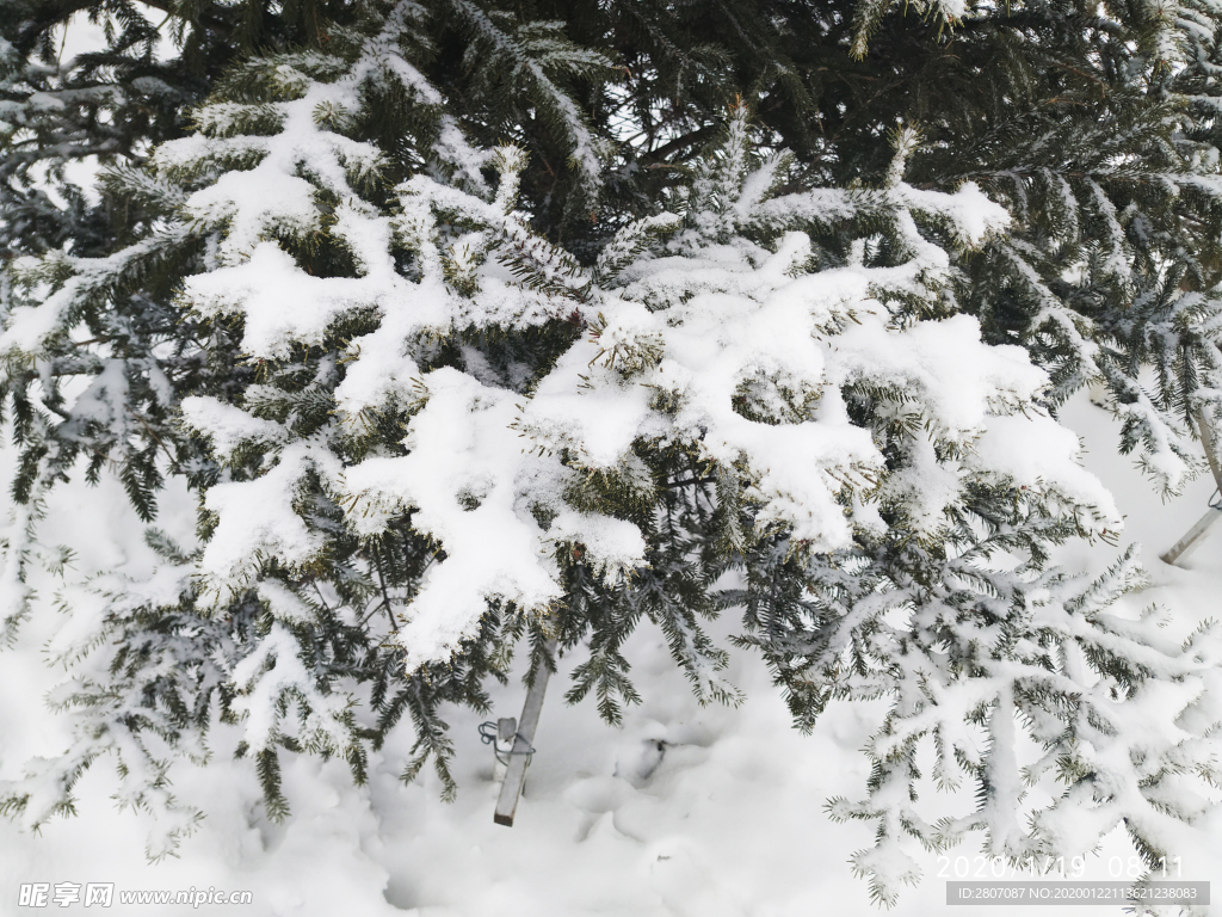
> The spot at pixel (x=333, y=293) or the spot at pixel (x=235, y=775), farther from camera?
the spot at pixel (x=235, y=775)
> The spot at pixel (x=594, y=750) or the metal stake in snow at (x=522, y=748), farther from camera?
the spot at pixel (x=594, y=750)
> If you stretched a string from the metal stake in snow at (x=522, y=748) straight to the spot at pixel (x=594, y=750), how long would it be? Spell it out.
twenty-seven centimetres
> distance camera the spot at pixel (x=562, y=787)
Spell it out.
one hundred twenty-nine centimetres
